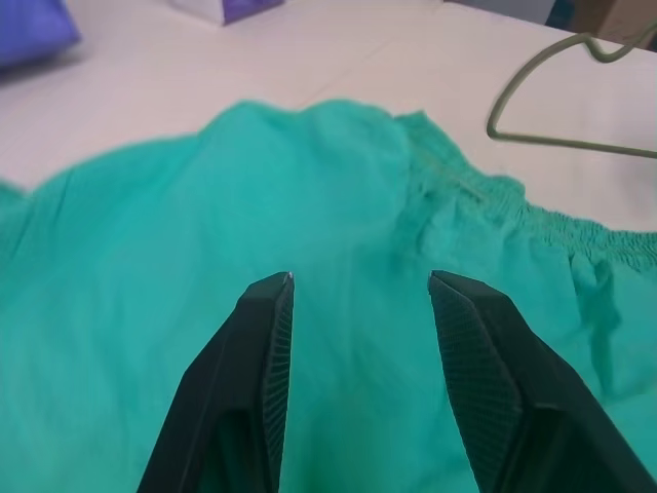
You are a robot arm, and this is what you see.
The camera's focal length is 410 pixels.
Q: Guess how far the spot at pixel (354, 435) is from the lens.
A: around 16.0 centimetres
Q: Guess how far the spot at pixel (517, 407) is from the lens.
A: around 6.0 centimetres
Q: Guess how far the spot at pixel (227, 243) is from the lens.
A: around 20.8 centimetres
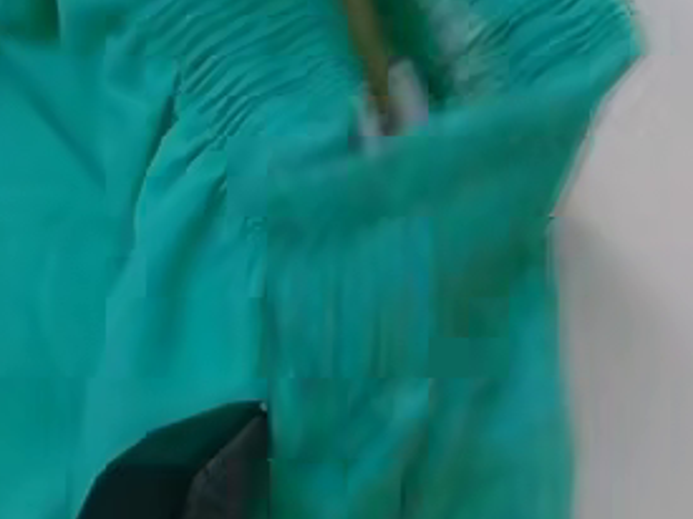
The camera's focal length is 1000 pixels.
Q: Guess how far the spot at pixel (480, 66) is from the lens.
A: around 11.3 centimetres
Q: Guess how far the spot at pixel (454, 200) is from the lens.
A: around 10.3 centimetres
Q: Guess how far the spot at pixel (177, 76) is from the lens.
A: around 12.0 centimetres
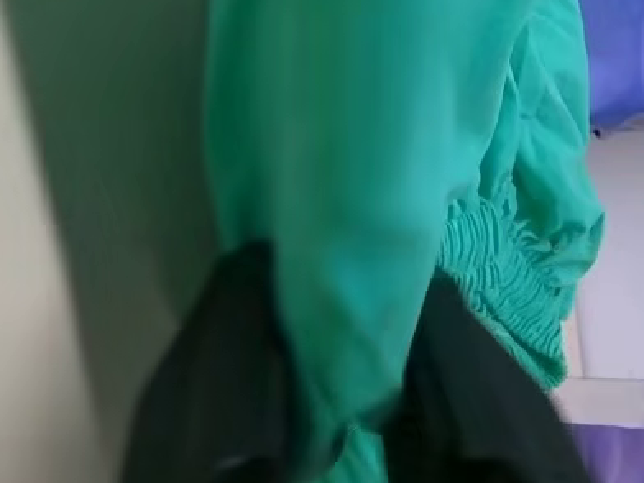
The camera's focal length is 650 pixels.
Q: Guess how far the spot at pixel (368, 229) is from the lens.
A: around 6.3 centimetres
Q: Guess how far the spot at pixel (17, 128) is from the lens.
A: around 7.3 centimetres
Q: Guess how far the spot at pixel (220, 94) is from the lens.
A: around 7.8 centimetres
